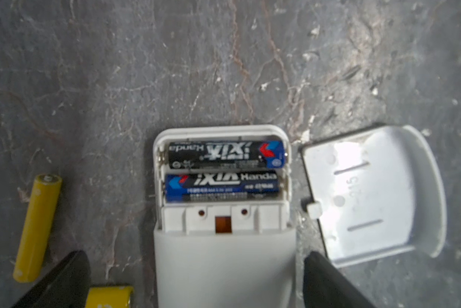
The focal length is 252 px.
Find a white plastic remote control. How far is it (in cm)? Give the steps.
Location: (225, 280)
Endpoints: (154, 244), (296, 239)
Size in pixels = sqrt((296 - 154)^2 + (244 - 239)^2) = 142 px
Real size: about 5.3 cm
Depth = focal length * real size / size in pixels = 252 * 5.3 / 142 = 9.4 cm
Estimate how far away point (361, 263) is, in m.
0.107
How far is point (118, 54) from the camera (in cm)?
10.6
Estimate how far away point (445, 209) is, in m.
0.103
